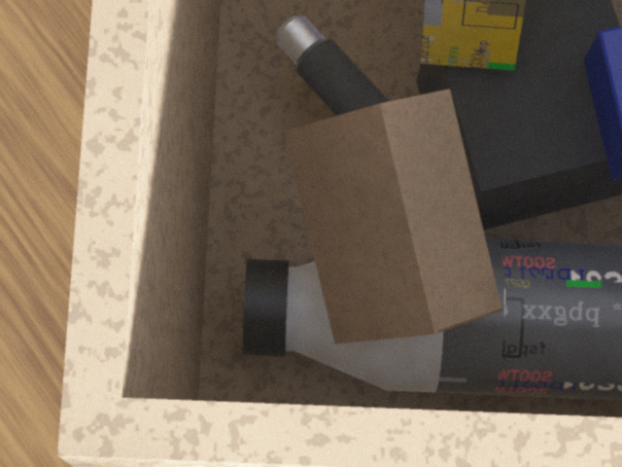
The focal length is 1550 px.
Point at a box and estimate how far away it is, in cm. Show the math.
Pixel: (394, 220)
Edge pixels: (366, 108), (420, 335)
Size in the image = √((420 - 366)² + (335 - 108)²) = 233 px
Real size ≈ 6.2 cm
Depth = focal length · real size / size in the image = 1550 · 6.2 / 233 = 41.2 cm
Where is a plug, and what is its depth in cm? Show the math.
Pixel: (327, 68)
Edge pixels: (310, 86), (345, 53)
Size in the image = √((345 - 310)² + (86 - 53)²) = 48 px
Real size ≈ 1.5 cm
Depth = focal length · real size / size in the image = 1550 · 1.5 / 48 = 48.4 cm
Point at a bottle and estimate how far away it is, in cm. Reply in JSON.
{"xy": [487, 355], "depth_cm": 46.0}
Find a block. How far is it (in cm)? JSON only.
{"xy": [534, 117], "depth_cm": 46.5}
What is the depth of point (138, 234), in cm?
29.8
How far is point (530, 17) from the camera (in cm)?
47.2
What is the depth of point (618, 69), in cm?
42.8
